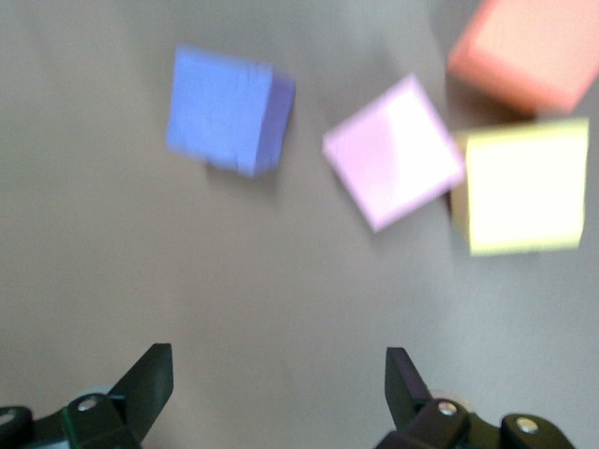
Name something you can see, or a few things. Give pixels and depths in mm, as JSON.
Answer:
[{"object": "orange block", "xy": [528, 51], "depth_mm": 182}, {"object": "pink block", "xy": [393, 150], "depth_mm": 204}, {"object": "yellow block", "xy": [524, 185], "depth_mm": 200}]

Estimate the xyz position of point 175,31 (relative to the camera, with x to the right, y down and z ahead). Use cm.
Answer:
(-9.6, -14.8, 27.1)

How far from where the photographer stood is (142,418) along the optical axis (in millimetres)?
123

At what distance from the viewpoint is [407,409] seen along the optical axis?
0.12 metres

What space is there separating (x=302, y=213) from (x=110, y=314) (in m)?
0.22

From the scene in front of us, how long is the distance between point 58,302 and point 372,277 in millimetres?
313

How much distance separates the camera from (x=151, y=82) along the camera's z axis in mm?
285

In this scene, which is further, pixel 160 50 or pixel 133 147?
pixel 133 147

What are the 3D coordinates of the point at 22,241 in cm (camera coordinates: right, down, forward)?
(-27.4, 1.3, 35.2)

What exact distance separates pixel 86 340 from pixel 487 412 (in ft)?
1.27

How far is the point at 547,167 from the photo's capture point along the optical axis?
19.6 cm

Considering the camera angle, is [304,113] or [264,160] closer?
[264,160]

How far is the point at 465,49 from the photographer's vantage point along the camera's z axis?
0.645 ft

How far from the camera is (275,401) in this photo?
0.34 metres

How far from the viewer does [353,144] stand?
0.21 meters

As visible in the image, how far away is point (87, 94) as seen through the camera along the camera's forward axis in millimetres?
298

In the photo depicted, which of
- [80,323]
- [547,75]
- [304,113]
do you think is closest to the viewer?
[547,75]

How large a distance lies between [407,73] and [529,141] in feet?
0.31
